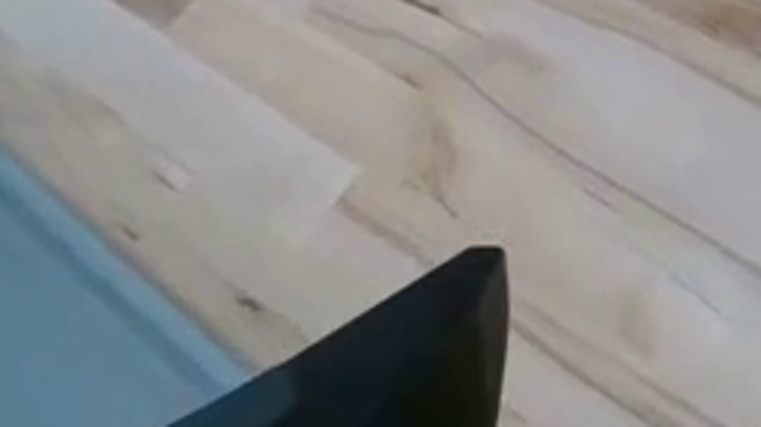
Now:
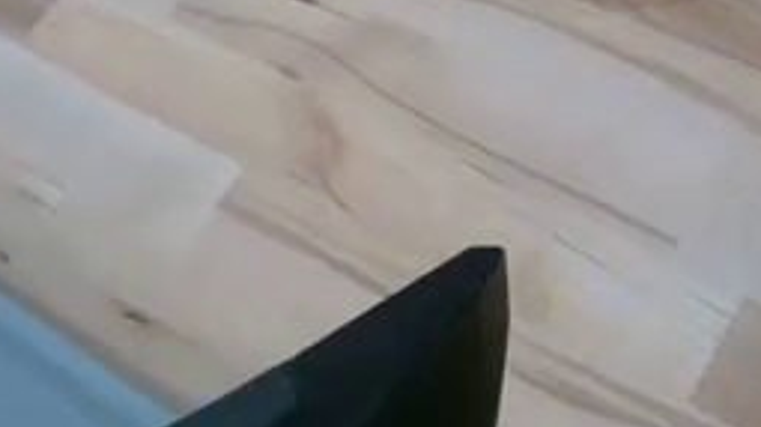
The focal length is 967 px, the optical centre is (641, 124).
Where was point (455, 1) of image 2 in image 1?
[577, 24]
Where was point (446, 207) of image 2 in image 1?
[554, 227]
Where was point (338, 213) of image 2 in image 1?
[450, 223]
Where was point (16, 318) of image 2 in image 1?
[142, 294]
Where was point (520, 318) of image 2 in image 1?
[621, 343]
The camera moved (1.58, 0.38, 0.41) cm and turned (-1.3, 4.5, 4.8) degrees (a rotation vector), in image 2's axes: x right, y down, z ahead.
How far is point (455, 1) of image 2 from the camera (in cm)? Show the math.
Match in image 1: (577, 24)
Lens distortion: small
With the camera's turn undone = (577, 24) rotated by (1.3, -4.5, -4.8) degrees = (491, 10)
Parallax in x = 491 - 455 = 36 px
Pixels from centre = 491 - 641 = -150 px
Depth = (focal length · move right - pixels from centre · move ahead) / parallax = (967 · 1.58 - (-150) · 0.41) / 36 = (1527.86 - (-61.5)) / 36 = 1589.36 / 36 = 44.1 cm
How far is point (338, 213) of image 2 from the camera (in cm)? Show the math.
Match in image 1: (450, 223)
Lens distortion: small
With the camera's turn undone = (450, 223) rotated by (1.3, -4.5, -4.8) degrees = (379, 222)
Parallax in x = 379 - 338 = 41 px
Pixels from centre = 379 - 641 = -262 px
Depth = (focal length · move right - pixels from centre · move ahead) / parallax = (967 · 1.58 - (-262) · 0.41) / 41 = (1527.86 - (-107.42)) / 41 = 1635.28 / 41 = 39.9 cm
